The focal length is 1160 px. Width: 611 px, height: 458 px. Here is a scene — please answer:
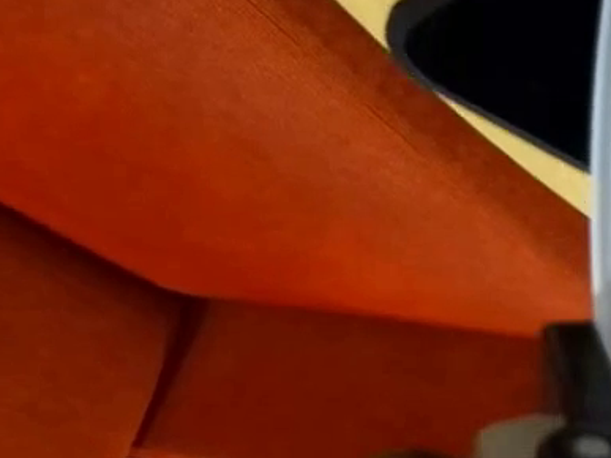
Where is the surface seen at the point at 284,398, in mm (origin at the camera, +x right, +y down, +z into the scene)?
(-20, 179, 1222)

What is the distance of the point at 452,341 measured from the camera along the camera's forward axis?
1.10 m

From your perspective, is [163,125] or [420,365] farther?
[420,365]

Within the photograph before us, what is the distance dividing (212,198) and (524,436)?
31.67 inches

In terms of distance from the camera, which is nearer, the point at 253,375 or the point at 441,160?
the point at 441,160

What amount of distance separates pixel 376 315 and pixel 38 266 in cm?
35.2

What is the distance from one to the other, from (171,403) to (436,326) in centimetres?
36.9

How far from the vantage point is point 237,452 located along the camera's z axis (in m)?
1.24

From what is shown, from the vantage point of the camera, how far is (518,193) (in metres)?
0.82

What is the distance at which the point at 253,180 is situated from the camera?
0.86 m

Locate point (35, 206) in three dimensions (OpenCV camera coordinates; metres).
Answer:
(-0.252, -0.021, 1.123)

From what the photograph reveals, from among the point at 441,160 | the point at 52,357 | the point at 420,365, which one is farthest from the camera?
the point at 52,357

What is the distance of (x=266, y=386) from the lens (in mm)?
1245

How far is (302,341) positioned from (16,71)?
0.52 metres

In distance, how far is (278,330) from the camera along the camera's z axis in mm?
1258

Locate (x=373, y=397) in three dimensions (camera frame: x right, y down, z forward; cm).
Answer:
(6.8, 16.7, 114.3)

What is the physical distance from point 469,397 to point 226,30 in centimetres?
52.5

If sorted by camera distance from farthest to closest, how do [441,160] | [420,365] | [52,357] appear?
[52,357], [420,365], [441,160]

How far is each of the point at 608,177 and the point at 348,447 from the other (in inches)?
40.26

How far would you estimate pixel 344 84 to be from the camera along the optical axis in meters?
0.70

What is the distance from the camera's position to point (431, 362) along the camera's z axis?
43.60 inches

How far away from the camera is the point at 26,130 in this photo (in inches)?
35.98
